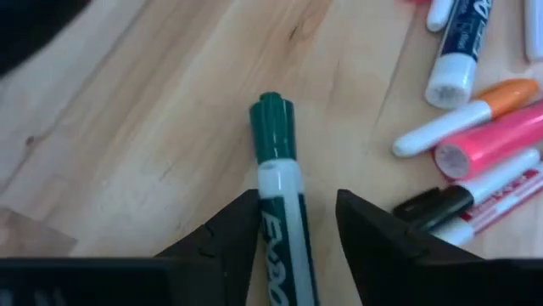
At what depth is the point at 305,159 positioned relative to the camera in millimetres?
117

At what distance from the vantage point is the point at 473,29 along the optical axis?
0.425ft

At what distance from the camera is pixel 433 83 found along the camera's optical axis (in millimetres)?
127

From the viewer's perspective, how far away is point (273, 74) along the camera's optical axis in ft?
0.41

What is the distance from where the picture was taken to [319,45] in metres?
0.13

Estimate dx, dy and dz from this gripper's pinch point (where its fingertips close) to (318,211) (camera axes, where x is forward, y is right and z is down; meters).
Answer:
(0.003, 0.008, 0.004)

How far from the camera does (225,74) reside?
0.12 meters

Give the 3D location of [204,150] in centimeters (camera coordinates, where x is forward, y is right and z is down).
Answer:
(11.1, -2.8, -0.2)

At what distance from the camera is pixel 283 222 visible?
0.308 feet

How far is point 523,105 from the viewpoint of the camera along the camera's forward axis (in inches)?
5.28

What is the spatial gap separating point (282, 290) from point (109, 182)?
74 millimetres

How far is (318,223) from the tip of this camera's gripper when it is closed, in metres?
0.01

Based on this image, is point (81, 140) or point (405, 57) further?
point (405, 57)

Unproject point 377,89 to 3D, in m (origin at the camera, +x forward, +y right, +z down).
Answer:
(0.132, 0.050, -0.032)

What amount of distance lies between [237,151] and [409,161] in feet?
0.25

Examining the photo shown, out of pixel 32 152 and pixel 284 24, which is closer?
pixel 32 152

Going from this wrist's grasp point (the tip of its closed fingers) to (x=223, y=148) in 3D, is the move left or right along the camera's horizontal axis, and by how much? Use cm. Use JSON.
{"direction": "left", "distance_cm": 3.0}

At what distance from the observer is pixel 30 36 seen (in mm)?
111

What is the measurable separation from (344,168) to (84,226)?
0.336 feet

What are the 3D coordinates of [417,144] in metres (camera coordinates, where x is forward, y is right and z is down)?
(0.118, 0.062, -0.005)

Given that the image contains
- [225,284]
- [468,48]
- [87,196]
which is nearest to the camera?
[225,284]

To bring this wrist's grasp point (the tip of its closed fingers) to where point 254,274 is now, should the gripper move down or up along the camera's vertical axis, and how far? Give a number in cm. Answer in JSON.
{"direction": "down", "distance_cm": 2.6}

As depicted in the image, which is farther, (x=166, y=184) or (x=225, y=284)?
(x=166, y=184)

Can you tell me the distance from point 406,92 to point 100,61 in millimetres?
139

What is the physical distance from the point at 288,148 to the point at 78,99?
0.09 m

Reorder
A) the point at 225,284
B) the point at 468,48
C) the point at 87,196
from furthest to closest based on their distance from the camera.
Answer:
the point at 468,48, the point at 87,196, the point at 225,284

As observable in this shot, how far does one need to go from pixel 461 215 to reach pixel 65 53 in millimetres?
176
